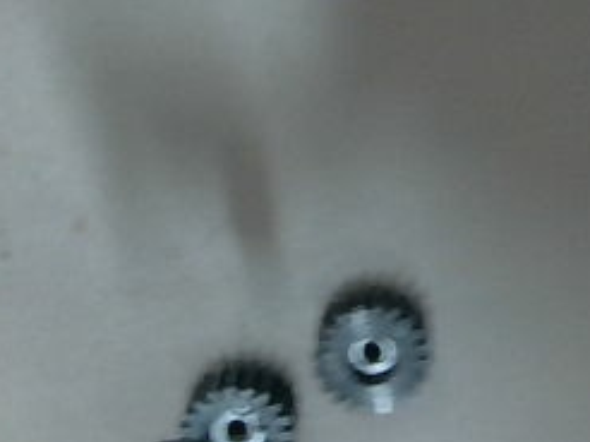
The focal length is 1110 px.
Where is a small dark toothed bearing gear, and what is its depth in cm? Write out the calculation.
Pixel: (372, 351)
Opposite edges: (374, 284), (374, 411)
Size in the image = 411 - 284 = 127 px
Real size ≈ 2.5 cm
Distance = focal length * real size / size in the image = 1110 * 2.5 / 127 = 21.9 cm
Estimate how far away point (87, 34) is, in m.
0.19
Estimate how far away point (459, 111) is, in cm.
19.9
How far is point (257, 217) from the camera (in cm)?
20.1
